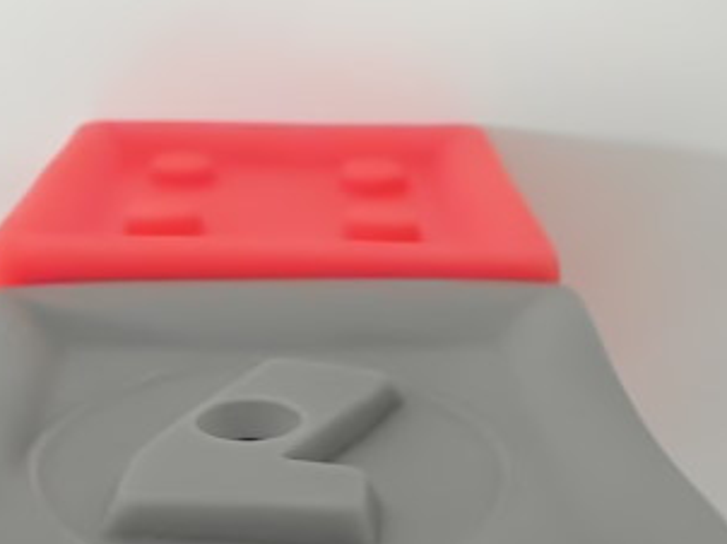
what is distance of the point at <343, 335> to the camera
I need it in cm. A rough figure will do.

It's 11 centimeters away.

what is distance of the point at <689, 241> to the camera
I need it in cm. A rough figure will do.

It's 17 centimeters away.

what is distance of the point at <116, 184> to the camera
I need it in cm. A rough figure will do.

It's 14 centimeters away.

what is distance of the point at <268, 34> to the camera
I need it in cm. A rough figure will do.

It's 16 centimeters away.

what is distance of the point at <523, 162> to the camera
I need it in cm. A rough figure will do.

It's 16 centimeters away.

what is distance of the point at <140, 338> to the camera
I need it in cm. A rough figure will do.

It's 11 centimeters away.

